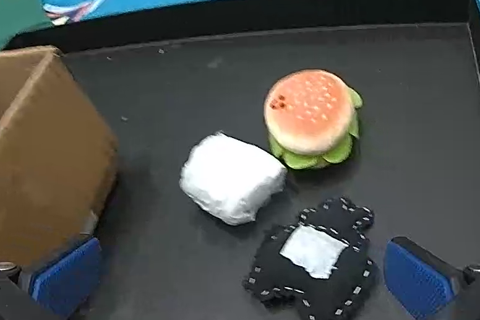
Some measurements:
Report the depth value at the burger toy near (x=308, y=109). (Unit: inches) Approximately 9.4 in.
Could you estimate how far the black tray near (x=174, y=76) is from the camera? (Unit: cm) I'd estimate 33.8 cm.
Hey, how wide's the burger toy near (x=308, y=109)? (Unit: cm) Just about 4.9 cm.
